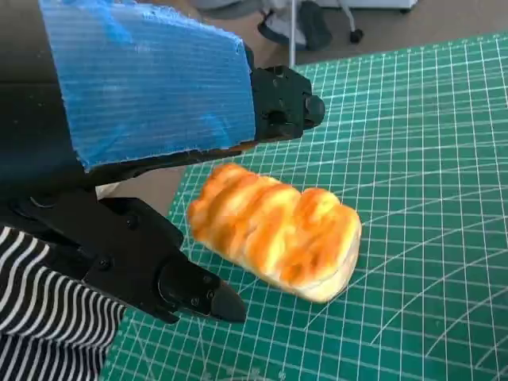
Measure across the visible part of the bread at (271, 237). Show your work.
Actual size ≈ 5.2 cm
Edge pixels: (254, 272), (295, 189)
Size in the image = √((295 − 254)² + (272 − 189)²) = 93 px
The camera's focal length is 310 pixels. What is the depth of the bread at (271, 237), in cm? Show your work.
Depth = focal length × actual size ÷ size in the image = 310 × 5.2 ÷ 93 = 17.3 cm
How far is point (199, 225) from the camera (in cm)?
18.9
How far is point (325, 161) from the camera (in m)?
0.239
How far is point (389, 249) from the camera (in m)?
0.187
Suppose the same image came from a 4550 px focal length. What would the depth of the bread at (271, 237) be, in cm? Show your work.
Depth = focal length × actual size ÷ size in the image = 4550 × 5.2 ÷ 93 = 254.4 cm
